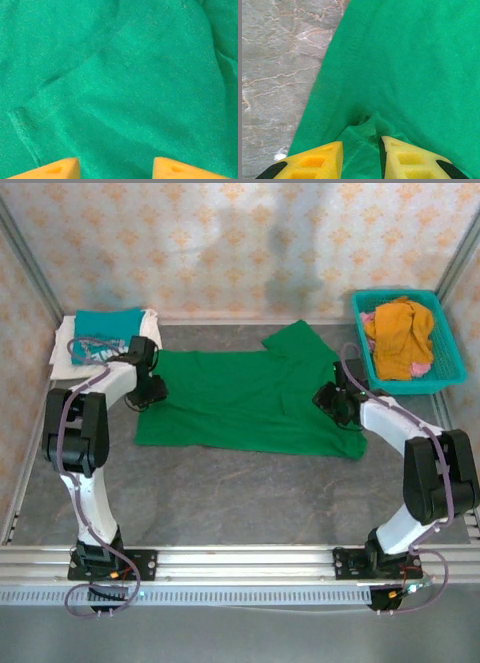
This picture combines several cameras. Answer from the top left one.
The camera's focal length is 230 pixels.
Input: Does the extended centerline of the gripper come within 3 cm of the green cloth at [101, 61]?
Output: Yes.
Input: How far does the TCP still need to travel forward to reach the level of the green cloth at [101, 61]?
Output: Something like 0.090 m.
